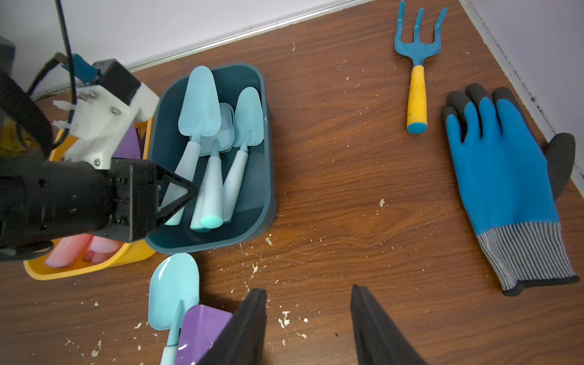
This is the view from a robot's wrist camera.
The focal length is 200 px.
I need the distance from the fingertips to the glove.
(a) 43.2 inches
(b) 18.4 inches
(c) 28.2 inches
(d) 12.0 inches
d
